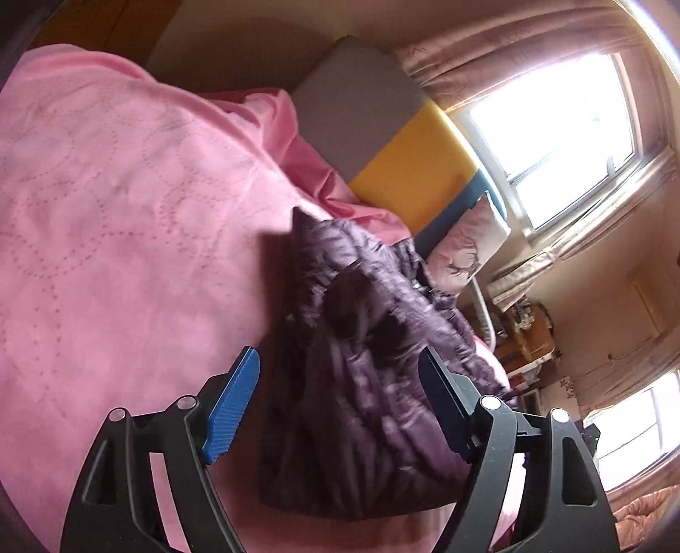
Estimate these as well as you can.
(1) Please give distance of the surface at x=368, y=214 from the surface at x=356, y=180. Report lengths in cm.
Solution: That's roughly 14.2 cm.
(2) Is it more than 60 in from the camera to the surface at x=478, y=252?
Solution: No.
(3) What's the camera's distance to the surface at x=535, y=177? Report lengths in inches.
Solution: The depth is 48.4 in.
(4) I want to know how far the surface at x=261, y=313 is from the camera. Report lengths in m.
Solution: About 0.216 m.
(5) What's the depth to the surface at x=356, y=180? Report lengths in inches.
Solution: Maybe 35.4 in.
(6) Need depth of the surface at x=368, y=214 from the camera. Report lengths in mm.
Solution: Roughly 884 mm.
